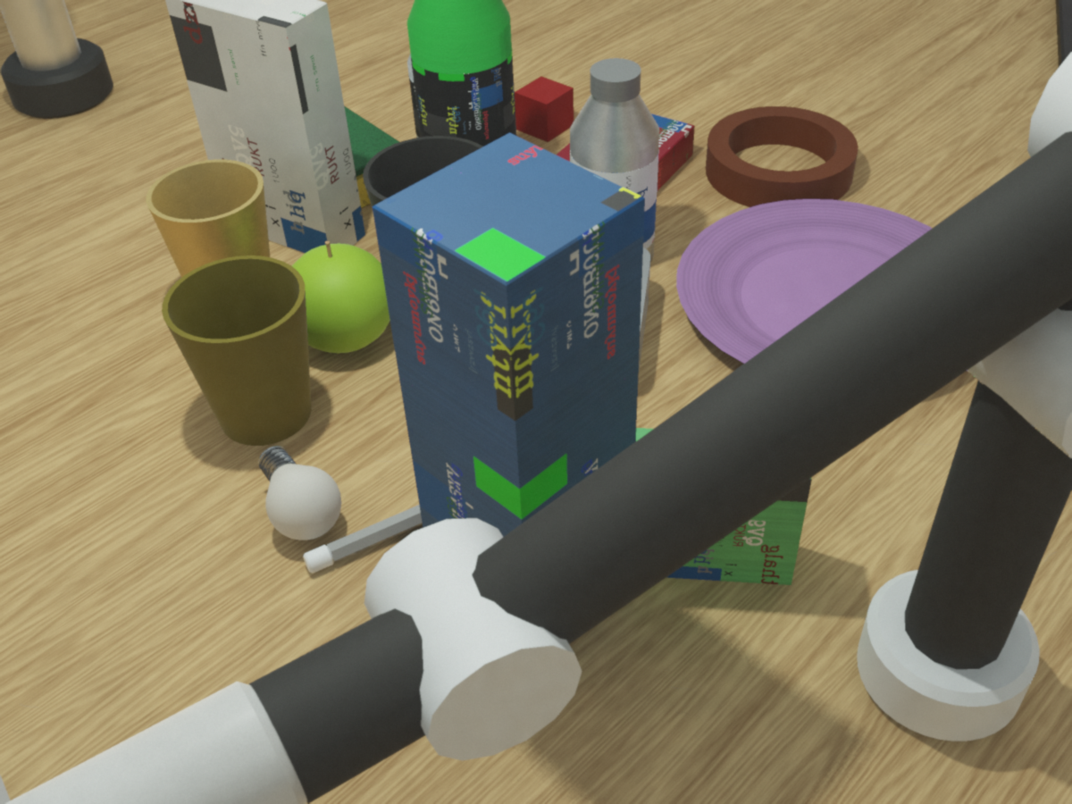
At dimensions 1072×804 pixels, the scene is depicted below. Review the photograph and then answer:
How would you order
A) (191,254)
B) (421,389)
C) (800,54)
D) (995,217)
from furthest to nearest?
(800,54) > (191,254) > (421,389) > (995,217)

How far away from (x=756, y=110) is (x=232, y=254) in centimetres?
40.4

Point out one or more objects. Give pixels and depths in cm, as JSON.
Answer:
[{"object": "cube", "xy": [544, 108], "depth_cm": 83.8}, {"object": "box", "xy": [274, 110], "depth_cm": 68.6}]

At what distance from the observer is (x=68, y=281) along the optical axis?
0.746m

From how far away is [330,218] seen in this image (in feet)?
2.402

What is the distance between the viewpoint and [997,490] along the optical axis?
0.397 metres

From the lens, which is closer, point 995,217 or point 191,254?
point 995,217

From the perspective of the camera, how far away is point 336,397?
0.654m

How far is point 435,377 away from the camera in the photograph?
427mm

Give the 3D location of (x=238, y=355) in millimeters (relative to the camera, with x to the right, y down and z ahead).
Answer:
(-151, -23, 569)

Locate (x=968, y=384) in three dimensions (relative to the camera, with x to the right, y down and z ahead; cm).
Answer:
(24.8, -1.0, 64.3)

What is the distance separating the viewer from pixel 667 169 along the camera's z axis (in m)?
0.802

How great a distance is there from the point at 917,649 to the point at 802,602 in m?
0.071

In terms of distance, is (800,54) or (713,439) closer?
(713,439)

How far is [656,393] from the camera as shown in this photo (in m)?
0.647

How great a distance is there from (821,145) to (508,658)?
58.9cm

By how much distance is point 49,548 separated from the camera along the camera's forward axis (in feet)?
1.893

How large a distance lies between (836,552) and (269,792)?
1.067ft
